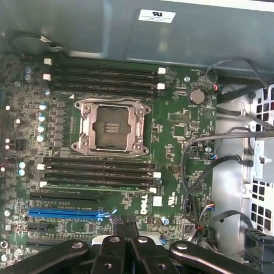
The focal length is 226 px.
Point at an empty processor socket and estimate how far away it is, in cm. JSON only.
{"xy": [109, 127], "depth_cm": 30.3}
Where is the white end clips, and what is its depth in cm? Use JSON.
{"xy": [156, 176], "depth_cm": 29.0}
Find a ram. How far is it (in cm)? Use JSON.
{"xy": [95, 184], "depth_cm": 30.0}
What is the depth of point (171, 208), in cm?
30.8
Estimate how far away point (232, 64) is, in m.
0.29
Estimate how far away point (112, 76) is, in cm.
30.4
